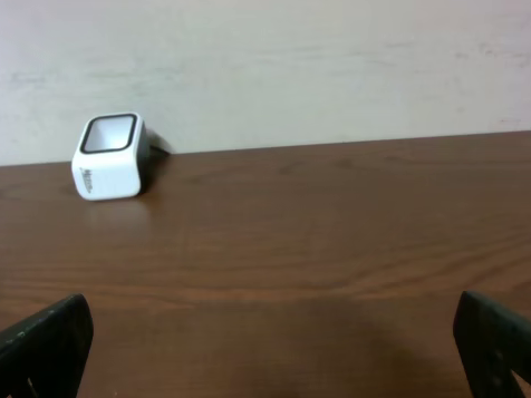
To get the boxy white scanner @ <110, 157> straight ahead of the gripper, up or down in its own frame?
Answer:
down
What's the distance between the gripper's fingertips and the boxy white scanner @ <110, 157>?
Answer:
44.8 cm
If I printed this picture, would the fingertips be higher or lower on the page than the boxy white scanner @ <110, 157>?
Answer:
lower
